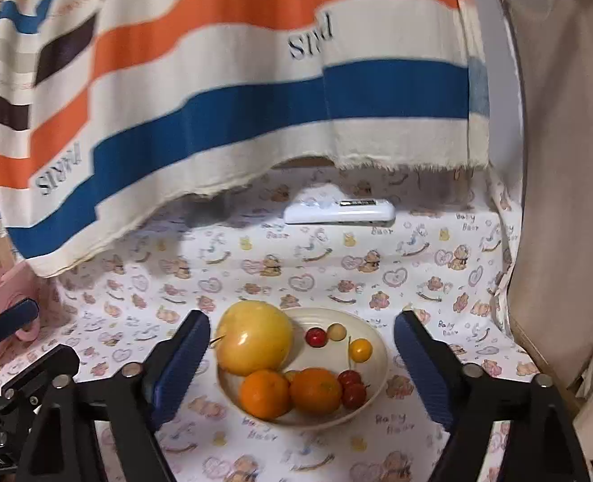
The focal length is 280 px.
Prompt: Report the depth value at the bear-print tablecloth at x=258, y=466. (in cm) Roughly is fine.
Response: About 18 centimetres from the camera.

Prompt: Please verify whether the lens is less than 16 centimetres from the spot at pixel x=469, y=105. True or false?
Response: False.

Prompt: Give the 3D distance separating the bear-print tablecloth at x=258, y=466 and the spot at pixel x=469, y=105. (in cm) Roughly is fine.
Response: Around 40 centimetres.

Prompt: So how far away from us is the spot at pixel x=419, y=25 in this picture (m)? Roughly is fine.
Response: About 0.19 metres from the camera.

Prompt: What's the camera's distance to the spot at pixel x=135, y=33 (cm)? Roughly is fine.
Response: About 22 centimetres.

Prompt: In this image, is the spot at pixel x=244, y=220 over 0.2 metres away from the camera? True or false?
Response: True.

